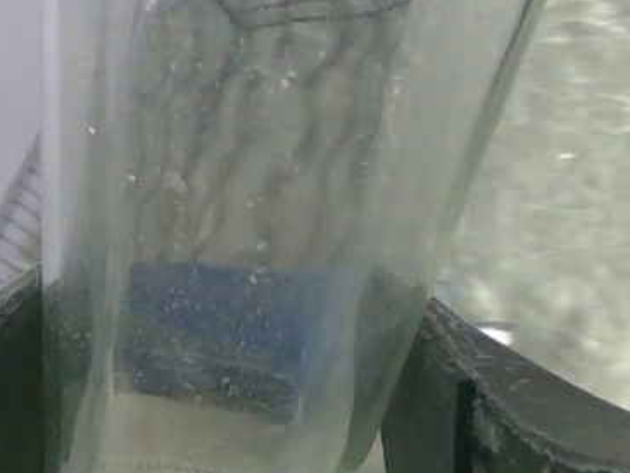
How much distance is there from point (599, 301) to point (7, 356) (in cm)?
38.8

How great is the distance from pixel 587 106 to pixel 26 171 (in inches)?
20.11

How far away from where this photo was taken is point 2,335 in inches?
4.06

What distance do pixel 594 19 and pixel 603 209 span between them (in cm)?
15.8

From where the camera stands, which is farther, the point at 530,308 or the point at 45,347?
the point at 530,308

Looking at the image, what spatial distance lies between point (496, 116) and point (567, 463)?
48.6 centimetres

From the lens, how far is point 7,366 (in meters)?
0.10

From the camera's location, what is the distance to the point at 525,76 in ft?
1.76

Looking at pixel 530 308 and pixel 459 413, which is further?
pixel 530 308

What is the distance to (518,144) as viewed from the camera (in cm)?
51.2

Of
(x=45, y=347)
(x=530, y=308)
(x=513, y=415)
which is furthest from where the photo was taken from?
(x=530, y=308)

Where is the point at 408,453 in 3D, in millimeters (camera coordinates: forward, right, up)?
(124, 15, -35)

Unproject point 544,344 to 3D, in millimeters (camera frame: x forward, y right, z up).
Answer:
(437, 129, -60)

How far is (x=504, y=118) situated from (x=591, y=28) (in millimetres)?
90

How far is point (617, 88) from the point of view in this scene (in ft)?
1.64

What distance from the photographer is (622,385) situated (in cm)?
40.8

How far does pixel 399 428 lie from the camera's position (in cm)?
13.1

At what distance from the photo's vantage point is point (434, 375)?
107 millimetres

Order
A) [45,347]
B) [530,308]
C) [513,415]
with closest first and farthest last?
[513,415], [45,347], [530,308]

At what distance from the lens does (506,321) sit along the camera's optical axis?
45.3cm

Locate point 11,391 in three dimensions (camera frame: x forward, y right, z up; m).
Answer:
(0.106, -0.044, -0.022)

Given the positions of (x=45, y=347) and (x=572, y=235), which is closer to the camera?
(x=45, y=347)

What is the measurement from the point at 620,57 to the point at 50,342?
478mm
